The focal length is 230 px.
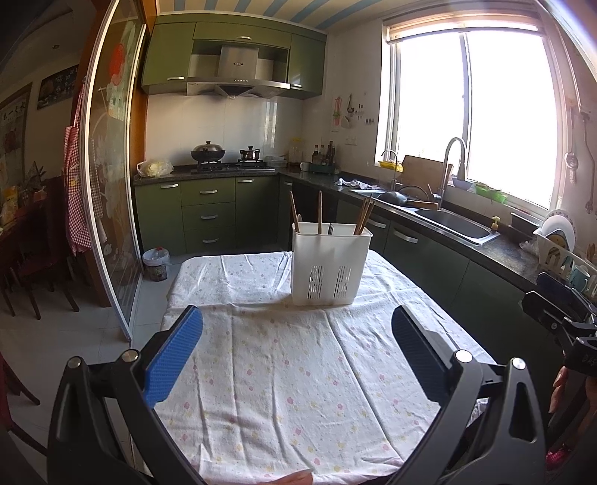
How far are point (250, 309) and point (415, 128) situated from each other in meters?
1.678

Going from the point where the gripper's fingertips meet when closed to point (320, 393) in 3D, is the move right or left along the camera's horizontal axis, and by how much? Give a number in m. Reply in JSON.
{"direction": "right", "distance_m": 0.034}

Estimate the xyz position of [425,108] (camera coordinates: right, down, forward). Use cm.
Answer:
(93.1, -98.3, 124.6)

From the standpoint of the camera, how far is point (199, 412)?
21.9 cm

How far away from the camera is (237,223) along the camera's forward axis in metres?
2.002

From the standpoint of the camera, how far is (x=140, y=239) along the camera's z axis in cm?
170.2

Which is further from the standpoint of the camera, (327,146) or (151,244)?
(327,146)

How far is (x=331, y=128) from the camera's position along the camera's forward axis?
205.1 centimetres

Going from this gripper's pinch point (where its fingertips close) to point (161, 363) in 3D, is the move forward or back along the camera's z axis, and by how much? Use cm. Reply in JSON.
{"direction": "back", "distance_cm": 6.0}

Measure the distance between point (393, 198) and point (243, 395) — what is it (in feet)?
3.833

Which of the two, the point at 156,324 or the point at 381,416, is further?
the point at 156,324

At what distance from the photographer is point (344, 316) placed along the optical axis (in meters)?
0.427

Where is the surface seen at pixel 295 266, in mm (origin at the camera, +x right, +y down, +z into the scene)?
(-2, 40, 417)

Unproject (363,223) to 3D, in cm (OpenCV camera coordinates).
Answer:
(13.2, -4.2, 44.2)

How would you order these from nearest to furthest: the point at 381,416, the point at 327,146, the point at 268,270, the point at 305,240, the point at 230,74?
the point at 381,416, the point at 305,240, the point at 268,270, the point at 230,74, the point at 327,146

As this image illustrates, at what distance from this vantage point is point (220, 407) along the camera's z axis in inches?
9.17

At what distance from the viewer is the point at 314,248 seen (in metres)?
0.400

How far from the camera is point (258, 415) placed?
23.1 centimetres

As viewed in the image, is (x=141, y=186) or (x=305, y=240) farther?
(x=141, y=186)

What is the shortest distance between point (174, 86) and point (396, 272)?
219.3 centimetres

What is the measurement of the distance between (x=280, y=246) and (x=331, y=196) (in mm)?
996

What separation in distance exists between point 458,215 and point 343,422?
1.219 m

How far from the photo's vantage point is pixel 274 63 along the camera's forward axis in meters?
1.909

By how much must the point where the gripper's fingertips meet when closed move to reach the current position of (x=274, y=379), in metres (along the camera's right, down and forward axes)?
(-0.031, 0.160, 0.160)

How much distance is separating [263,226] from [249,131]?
1.052m

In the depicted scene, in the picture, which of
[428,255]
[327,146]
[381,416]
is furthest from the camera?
[327,146]

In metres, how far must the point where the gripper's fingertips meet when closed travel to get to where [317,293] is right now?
0.324
